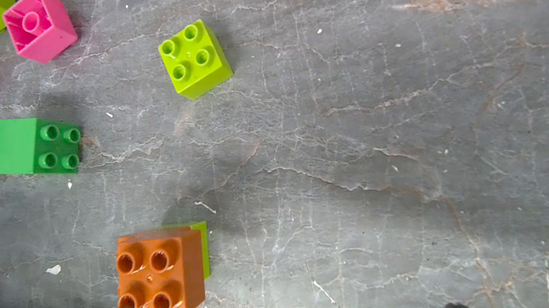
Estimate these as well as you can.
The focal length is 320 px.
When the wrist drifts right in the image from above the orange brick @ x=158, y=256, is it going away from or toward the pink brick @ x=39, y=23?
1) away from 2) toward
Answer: 1)
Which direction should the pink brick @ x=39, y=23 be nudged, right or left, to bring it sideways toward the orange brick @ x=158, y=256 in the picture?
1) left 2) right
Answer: 2)
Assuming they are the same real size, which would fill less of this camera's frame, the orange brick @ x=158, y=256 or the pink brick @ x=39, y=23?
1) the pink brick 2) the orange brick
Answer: 1)
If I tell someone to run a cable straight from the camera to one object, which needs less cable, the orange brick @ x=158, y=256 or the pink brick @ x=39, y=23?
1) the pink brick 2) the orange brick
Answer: 2)
